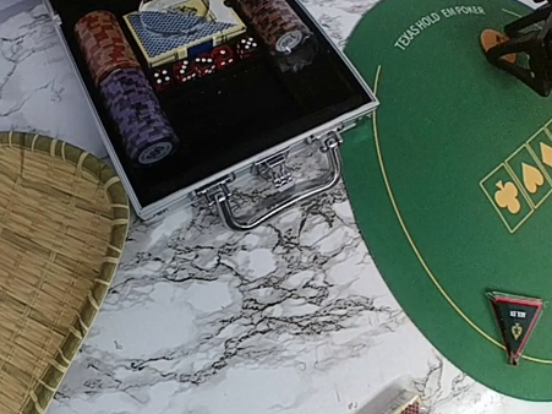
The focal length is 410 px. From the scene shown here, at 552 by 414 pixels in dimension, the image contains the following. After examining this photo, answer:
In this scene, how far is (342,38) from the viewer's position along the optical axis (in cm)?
37.9

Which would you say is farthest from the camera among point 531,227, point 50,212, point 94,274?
point 531,227

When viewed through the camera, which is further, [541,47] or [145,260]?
[541,47]

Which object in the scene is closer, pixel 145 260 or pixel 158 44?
pixel 145 260

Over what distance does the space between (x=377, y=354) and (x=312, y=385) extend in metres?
0.055

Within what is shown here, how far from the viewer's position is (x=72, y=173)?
0.909 feet

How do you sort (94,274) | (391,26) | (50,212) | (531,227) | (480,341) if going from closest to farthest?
(94,274) < (50,212) < (480,341) < (531,227) < (391,26)

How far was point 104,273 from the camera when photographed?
0.251 meters

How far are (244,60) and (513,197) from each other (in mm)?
277

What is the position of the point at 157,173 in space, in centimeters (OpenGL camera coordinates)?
(-8.5, 2.5, -29.0)

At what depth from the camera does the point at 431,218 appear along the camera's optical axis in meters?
0.332

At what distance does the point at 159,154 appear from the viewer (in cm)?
29.3

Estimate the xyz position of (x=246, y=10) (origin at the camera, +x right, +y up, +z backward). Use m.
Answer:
(-0.023, 0.173, -0.336)

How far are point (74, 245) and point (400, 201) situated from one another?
10.19 inches

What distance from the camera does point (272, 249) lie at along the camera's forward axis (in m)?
0.307

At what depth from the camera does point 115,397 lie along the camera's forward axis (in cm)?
25.8

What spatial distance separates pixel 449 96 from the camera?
375 mm

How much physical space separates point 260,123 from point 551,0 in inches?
11.86

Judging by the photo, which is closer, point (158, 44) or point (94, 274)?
point (94, 274)

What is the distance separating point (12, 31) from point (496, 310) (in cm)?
52.8

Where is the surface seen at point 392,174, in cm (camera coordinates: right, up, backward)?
(9.8, 2.8, -33.8)

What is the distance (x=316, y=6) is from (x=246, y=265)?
27.0cm

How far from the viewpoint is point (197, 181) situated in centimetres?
28.1
